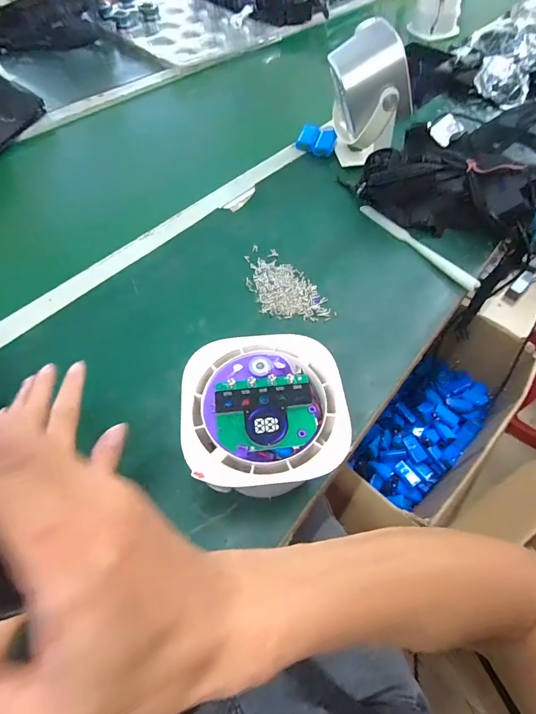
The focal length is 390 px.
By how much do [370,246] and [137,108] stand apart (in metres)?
0.83

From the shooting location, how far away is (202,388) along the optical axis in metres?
0.35

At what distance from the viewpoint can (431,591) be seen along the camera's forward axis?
217mm

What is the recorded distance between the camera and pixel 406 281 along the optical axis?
572 millimetres

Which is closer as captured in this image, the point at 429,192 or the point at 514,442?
the point at 429,192

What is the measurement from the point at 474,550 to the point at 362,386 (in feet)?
0.84

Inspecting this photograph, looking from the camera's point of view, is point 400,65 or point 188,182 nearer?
point 400,65

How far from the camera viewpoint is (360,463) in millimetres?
982

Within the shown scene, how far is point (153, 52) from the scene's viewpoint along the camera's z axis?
958mm

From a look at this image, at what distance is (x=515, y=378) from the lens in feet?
3.10

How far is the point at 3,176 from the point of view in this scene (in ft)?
2.89

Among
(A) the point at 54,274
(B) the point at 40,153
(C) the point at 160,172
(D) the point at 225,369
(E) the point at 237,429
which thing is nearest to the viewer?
(E) the point at 237,429

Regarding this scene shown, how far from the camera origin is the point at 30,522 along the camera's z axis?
0.11m

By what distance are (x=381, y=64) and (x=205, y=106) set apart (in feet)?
2.28

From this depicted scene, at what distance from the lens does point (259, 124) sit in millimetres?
1205

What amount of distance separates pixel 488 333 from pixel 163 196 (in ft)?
3.37

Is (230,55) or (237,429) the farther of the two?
(230,55)

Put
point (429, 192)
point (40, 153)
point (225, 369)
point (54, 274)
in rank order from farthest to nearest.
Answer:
point (54, 274), point (40, 153), point (429, 192), point (225, 369)

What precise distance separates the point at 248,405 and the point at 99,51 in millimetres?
1230

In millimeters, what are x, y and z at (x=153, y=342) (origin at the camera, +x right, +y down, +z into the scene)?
(-139, -18, 474)

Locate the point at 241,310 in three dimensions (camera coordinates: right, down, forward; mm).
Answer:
(-35, -62, 514)

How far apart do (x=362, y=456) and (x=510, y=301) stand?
99.7cm

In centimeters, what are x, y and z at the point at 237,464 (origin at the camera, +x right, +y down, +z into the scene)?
(-2.4, 8.6, 30.9)
